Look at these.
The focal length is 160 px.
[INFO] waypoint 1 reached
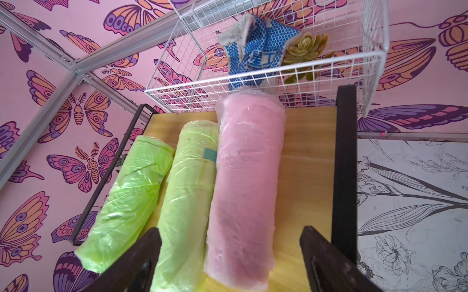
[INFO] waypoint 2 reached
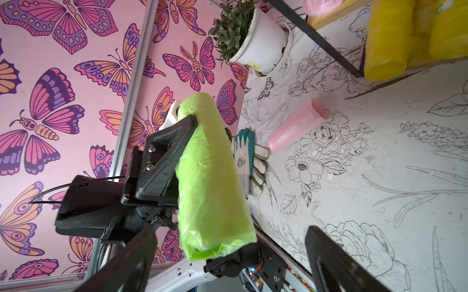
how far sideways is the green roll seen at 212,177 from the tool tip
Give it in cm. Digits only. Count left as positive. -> 1.4
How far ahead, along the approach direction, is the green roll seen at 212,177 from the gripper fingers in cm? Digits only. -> 3.5
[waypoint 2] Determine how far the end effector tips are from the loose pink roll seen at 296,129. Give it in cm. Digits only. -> 32.2
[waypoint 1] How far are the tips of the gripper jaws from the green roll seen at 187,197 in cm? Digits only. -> 5.0
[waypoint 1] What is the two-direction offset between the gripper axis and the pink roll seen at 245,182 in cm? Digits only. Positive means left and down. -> (-1.0, -1.2)
